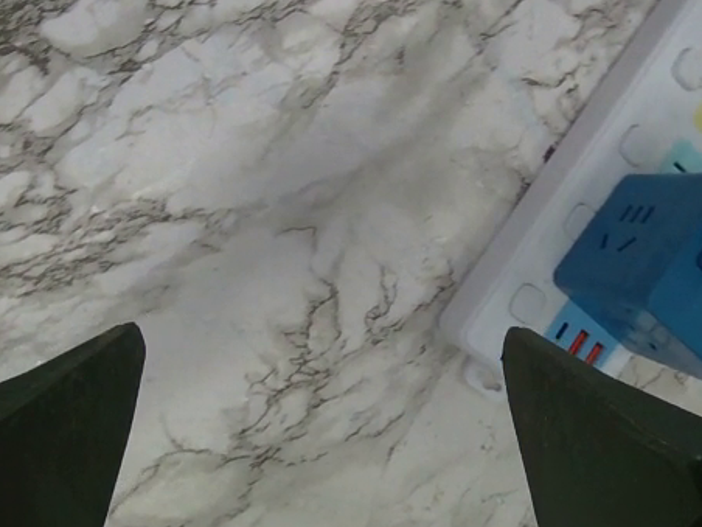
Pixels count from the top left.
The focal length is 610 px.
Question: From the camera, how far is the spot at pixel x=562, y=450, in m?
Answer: 0.108 m

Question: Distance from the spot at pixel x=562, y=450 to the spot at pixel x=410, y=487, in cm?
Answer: 19.6 cm

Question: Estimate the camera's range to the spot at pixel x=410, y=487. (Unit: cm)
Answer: 29.0 cm

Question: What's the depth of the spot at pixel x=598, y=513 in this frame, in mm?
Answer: 94 mm

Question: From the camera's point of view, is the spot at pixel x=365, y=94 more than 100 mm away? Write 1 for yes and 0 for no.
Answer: 1

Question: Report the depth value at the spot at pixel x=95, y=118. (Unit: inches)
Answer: 9.4 in

